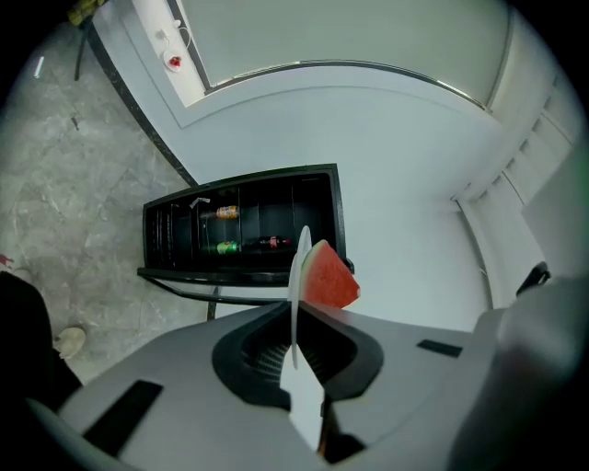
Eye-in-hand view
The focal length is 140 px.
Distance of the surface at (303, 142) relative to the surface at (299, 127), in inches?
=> About 3.6 in
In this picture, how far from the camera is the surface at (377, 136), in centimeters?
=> About 63.2 cm
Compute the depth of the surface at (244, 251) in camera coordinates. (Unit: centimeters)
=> About 64.2 cm
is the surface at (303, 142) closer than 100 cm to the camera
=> Yes
